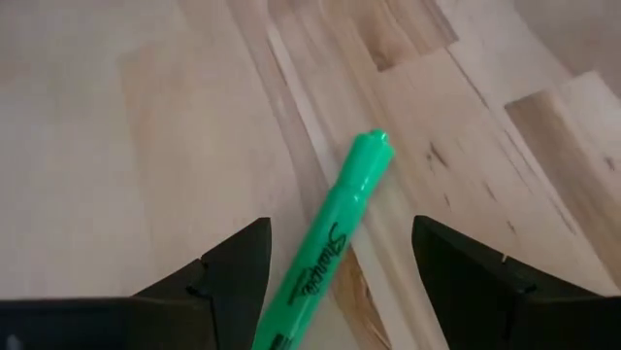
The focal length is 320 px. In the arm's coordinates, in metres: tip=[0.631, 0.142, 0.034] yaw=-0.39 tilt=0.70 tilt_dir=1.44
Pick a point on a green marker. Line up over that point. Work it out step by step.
Green marker: pixel (336, 228)
Going straight down, the gripper lands at: (345, 234)
Error right in the picture ≈ -0.003 m
Error up in the picture ≈ 0.002 m
Picture right, in the arm's axes = (cos(yaw), sin(yaw)) = (cos(-0.39), sin(-0.39)) = (0.925, -0.380)
Picture up, in the arm's axes = (-sin(yaw), cos(yaw)) = (0.380, 0.925)
Move = error right × picture right + error up × picture up = -0.003 × (0.925, -0.380) + 0.002 × (0.380, 0.925) = (-0.002, 0.003) m
New position = tip + move = (0.631, 0.142) + (-0.002, 0.003) = (0.629, 0.145) m
Distance to move = √((-0.002)² + 0.003²) = 0.004 m
Lined up before moving (within 0.02 m)? 0.004 < 0.02, so yes
